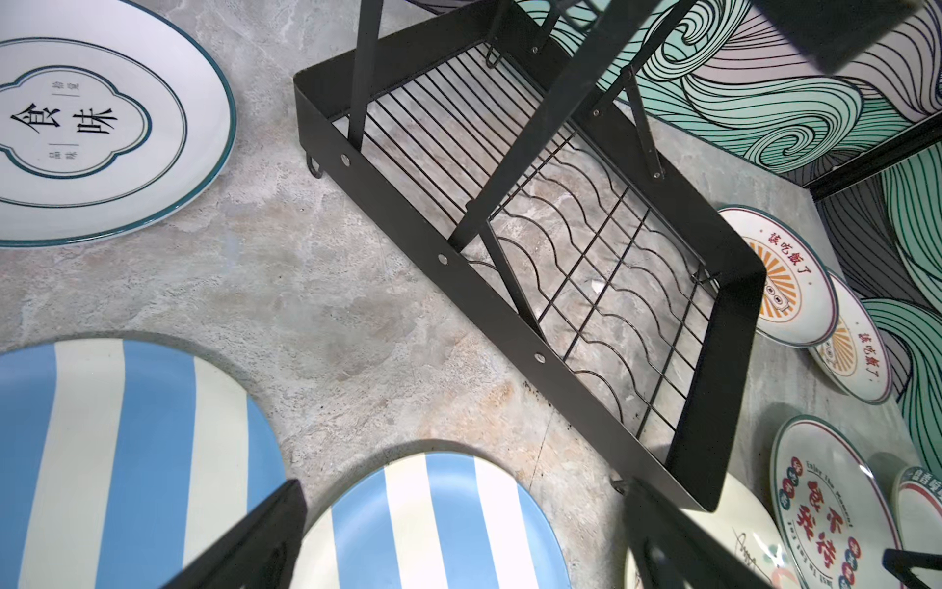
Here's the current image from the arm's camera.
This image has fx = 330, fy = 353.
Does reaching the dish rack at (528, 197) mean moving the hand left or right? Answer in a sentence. It's right for the dish rack.
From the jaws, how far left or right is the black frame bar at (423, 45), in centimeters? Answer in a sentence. It's 3.6 centimetres left.
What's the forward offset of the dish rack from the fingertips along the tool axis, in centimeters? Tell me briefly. About 30.1 centimetres, forward only.
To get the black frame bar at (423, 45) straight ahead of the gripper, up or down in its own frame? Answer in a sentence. You'd move up.
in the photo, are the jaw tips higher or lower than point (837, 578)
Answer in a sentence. The jaw tips are higher in the photo.
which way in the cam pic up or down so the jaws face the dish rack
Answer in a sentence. Head up to aim at the dish rack.
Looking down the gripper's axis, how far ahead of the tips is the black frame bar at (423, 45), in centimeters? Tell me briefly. The black frame bar at (423, 45): 34.6 centimetres.
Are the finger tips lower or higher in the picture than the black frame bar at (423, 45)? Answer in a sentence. The finger tips are lower in the picture.
